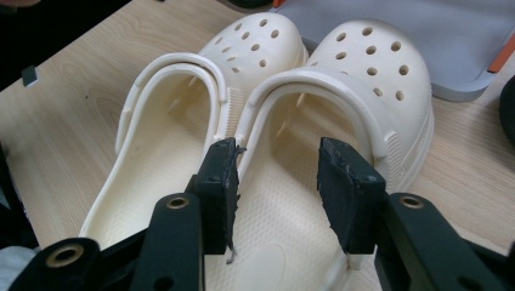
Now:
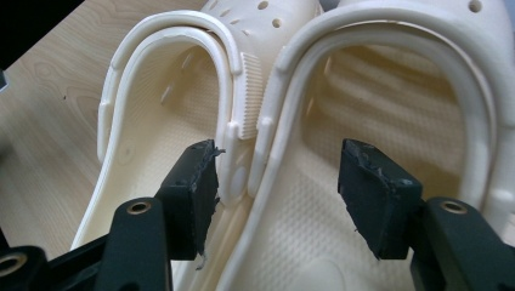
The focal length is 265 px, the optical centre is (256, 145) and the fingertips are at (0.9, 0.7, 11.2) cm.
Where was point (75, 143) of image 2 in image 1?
[92, 137]
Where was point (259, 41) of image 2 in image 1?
[245, 77]
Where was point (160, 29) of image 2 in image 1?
[174, 63]
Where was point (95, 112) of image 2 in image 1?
[114, 113]
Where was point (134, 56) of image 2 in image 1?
[153, 79]
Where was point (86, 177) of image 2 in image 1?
[98, 165]
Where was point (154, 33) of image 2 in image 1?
[169, 65]
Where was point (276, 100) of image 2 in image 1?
[247, 124]
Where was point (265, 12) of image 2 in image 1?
[256, 53]
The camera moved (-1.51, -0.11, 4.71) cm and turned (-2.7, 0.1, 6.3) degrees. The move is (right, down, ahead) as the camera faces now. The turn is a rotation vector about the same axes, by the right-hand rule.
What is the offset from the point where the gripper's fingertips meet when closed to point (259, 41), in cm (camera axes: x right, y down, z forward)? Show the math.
Same point in image 1: (245, 77)
Lens distortion: small
Corrected for the turn = (245, 77) rotated by (2.7, -0.1, -6.3) degrees = (236, 65)
Parallax in y = 65 − 41 = 24 px
Pixels from centre = 65 − 145 = -80 px
Depth = (focal length × move down − pixels from centre × move ahead) / parallax = (265 × (-0.11) − (-80) × 4.71) / 24 = (-29.15 − (-376.8)) / 24 = 347.65 / 24 = 14.5 cm
Right of the camera = (x − centre x) × depth / focal length = (259 − 256) × 14.5 / 265 = 0.2 cm
Down from the camera = (y − centre y) × depth / focal length = (41 − 145) × 14.5 / 265 = -5.7 cm
Offset = (right, down, depth) − fingertips = (0.2, -5.7, 14.5) − (0.9, 0.7, 11.2) = (-0.7, -6.4, 3.3) cm
Would the fingertips close on that exact spot? no
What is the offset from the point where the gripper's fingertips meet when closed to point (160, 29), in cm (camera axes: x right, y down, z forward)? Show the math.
Same point in image 1: (174, 63)
Lens distortion: small
Corrected for the turn = (174, 63) rotated by (2.7, -0.1, -6.3) degrees = (163, 59)
Parallax in y = 59 − 29 = 30 px
Pixels from centre = 59 − 145 = -86 px
Depth = (focal length × move down − pixels from centre × move ahead) / parallax = (265 × (-0.11) − (-86) × 4.71) / 30 = (-29.15 − (-405.06)) / 30 = 375.91 / 30 = 12.5 cm
Right of the camera = (x − centre x) × depth / focal length = (160 − 256) × 12.5 / 265 = -4.5 cm
Down from the camera = (y − centre y) × depth / focal length = (29 − 145) × 12.5 / 265 = -5.5 cm
Offset = (right, down, depth) − fingertips = (-4.5, -5.5, 12.5) − (0.9, 0.7, 11.2) = (-5.4, -6.2, 1.3) cm
Would the fingertips close on that exact spot? no
